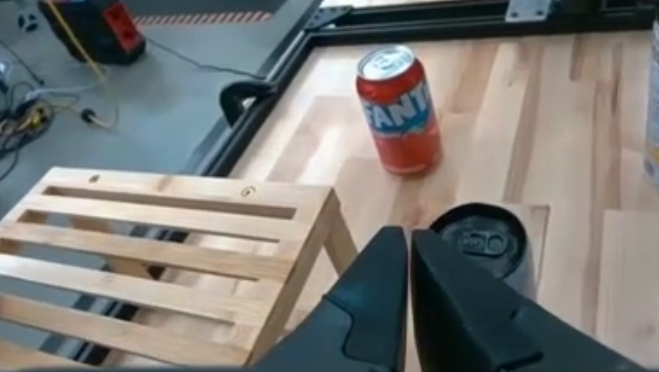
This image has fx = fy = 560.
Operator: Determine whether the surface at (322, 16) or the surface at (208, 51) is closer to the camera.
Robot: the surface at (322, 16)
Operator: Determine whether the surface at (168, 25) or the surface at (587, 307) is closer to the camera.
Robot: the surface at (587, 307)
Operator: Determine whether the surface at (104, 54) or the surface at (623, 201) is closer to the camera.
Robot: the surface at (623, 201)
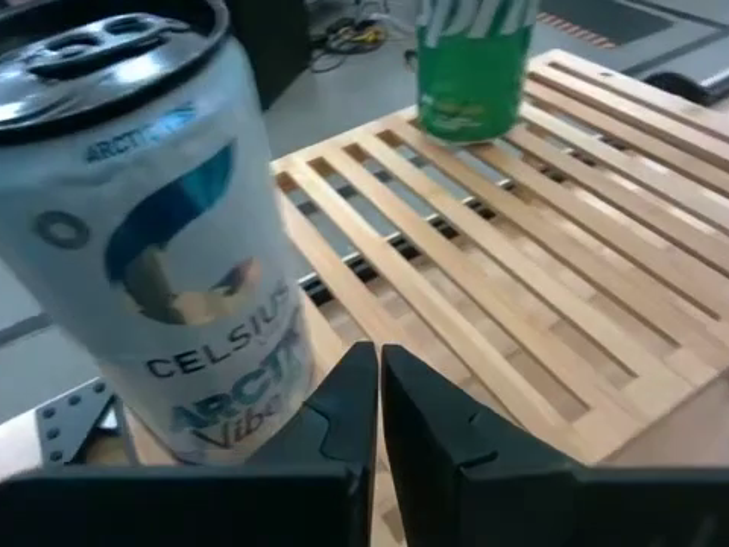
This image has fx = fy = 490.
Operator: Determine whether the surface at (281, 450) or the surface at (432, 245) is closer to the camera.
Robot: the surface at (281, 450)
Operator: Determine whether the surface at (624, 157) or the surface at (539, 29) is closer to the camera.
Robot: the surface at (624, 157)
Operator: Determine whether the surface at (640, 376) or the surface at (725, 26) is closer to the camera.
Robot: the surface at (640, 376)
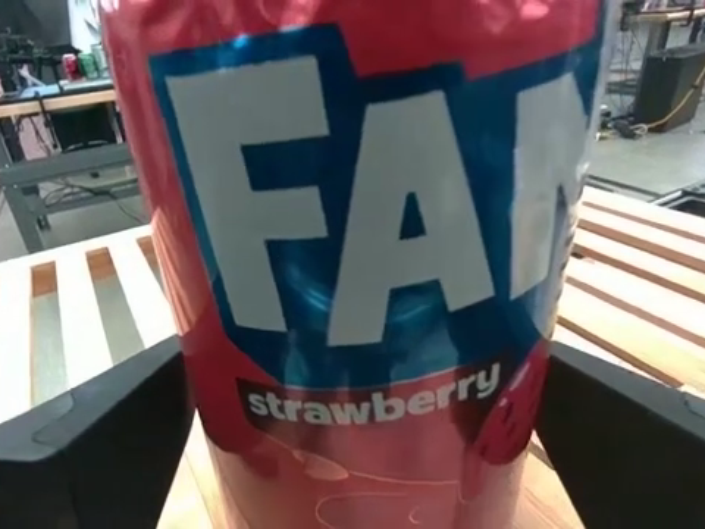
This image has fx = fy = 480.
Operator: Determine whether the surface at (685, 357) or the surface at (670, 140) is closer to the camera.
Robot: the surface at (685, 357)
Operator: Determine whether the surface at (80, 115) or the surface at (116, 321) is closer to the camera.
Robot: the surface at (116, 321)
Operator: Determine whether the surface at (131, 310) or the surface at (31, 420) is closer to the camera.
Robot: the surface at (31, 420)
